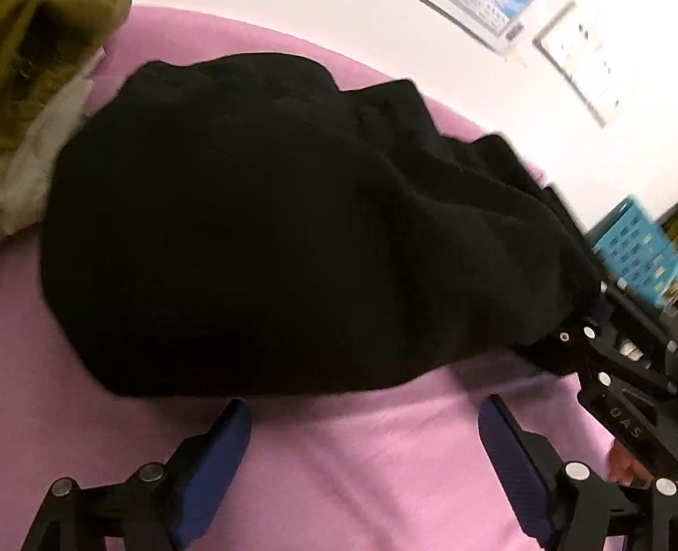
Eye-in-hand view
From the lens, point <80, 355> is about 9.0 centimetres away.
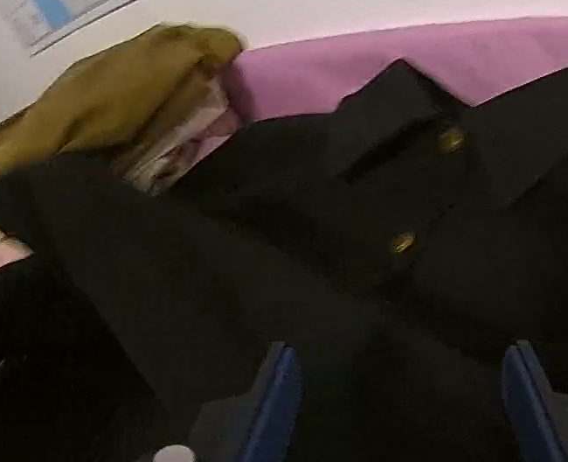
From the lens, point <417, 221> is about 24.9 centimetres away.
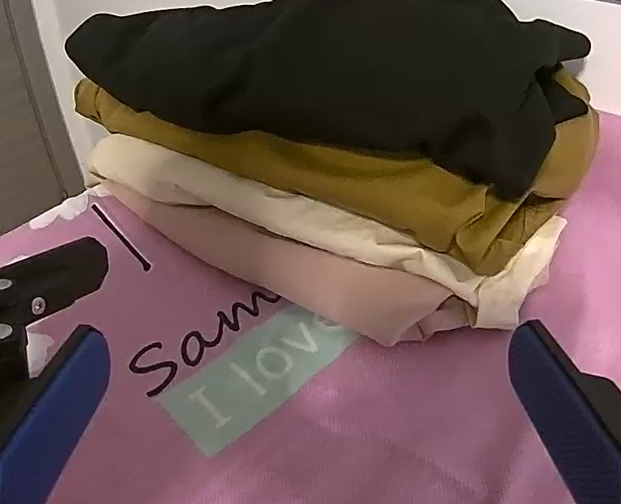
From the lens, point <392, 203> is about 22.9 centimetres away.
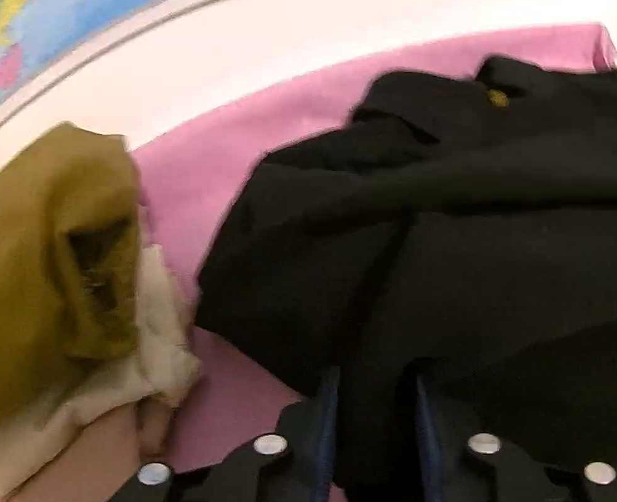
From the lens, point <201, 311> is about 17.9 centimetres away.
